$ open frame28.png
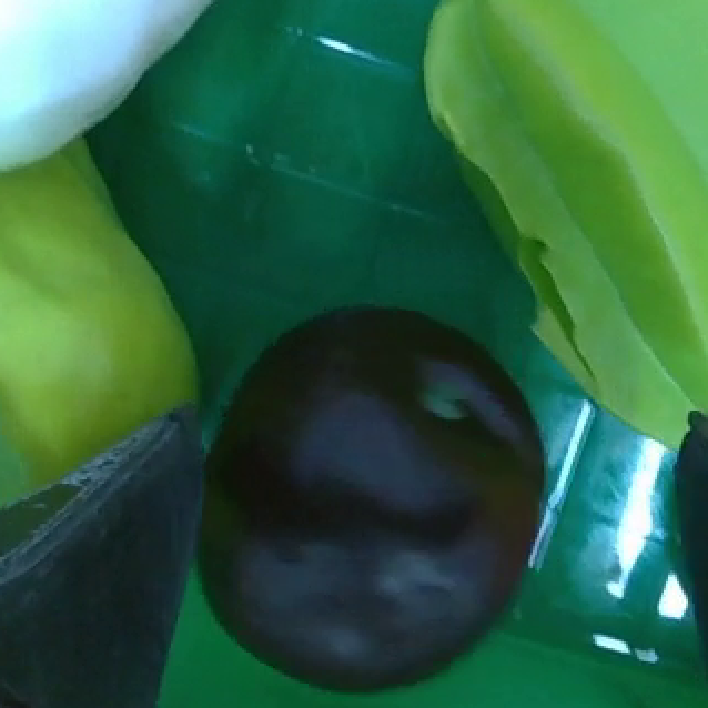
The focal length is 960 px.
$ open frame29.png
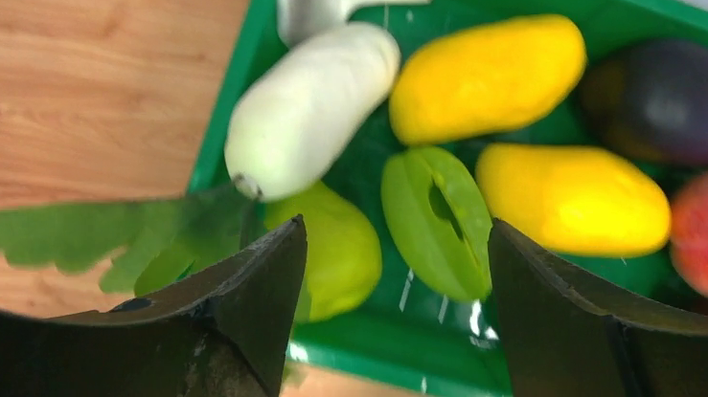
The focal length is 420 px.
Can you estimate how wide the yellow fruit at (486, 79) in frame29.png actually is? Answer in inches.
2.4 inches
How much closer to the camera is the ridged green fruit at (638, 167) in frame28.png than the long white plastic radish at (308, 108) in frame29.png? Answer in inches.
2.0 inches
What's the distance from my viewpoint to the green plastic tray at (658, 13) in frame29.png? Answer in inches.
9.0 inches
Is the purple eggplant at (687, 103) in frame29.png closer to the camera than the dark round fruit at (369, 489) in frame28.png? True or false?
False
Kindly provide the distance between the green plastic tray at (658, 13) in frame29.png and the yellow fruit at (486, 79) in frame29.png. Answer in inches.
4.1 inches
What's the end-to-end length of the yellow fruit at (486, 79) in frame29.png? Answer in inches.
4.6 inches
